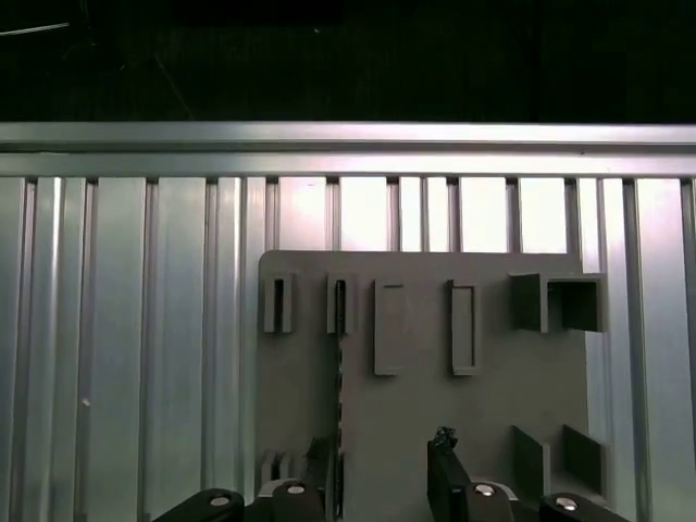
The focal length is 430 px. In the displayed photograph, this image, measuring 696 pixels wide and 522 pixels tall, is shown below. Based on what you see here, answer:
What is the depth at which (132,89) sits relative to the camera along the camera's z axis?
1.108 m

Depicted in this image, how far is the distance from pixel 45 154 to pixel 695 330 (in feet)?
1.454

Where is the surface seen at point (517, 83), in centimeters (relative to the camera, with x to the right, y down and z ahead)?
(44.9, -48.5, 113.4)

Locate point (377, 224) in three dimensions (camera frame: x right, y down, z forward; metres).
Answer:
(0.019, -0.027, 0.281)

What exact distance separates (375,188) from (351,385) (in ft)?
0.417

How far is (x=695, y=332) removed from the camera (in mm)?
281

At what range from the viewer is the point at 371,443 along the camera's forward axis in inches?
10.49

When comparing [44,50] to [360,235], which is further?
[44,50]

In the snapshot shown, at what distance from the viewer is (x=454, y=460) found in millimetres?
128

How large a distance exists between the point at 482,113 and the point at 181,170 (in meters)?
1.020

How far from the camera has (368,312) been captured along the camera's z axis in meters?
0.271

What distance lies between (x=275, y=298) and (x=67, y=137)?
17.6 centimetres

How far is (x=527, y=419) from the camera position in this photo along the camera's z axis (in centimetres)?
26.8

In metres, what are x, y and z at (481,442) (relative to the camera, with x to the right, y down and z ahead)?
(0.083, 0.110, 0.267)

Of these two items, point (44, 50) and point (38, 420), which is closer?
point (38, 420)

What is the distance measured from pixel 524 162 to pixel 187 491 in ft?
0.998

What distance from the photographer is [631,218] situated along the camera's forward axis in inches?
11.28

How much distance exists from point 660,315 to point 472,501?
25.3 cm

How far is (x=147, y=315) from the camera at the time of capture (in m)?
0.273

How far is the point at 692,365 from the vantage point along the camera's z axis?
279 millimetres

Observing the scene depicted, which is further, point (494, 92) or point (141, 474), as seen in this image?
point (494, 92)
